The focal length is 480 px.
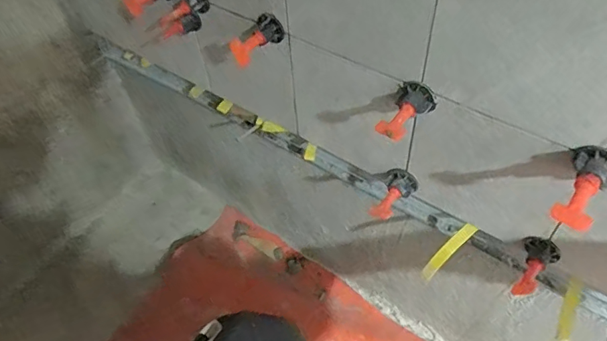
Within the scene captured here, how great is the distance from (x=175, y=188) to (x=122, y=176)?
11.0cm

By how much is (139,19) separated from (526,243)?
547 millimetres

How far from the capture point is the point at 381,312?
841 mm

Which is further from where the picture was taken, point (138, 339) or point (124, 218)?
point (124, 218)

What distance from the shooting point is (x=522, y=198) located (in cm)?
43.1

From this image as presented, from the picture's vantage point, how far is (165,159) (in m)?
1.006

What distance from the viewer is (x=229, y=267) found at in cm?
92.1

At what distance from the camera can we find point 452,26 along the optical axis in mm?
365

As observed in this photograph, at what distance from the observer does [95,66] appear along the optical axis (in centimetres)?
81.3

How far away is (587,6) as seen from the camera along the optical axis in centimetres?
29.7

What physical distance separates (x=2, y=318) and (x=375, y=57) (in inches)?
33.76

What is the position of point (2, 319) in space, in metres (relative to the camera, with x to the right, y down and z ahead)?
(-0.555, 0.276, 0.882)

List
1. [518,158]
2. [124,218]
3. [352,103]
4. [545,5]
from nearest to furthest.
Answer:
[545,5]
[518,158]
[352,103]
[124,218]

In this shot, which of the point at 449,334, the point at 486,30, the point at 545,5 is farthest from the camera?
the point at 449,334

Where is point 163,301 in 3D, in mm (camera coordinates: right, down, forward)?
(-256, 240, 872)

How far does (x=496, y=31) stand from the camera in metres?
0.345

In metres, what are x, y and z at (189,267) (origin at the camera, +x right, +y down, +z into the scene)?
(-0.221, 0.188, 0.924)

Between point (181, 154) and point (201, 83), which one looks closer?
point (201, 83)

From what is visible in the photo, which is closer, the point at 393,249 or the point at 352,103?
the point at 352,103

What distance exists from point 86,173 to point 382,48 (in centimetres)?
72.6

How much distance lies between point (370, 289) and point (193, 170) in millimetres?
448

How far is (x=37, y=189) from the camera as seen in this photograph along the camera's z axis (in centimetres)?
88.9

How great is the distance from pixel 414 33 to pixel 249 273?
0.632 m
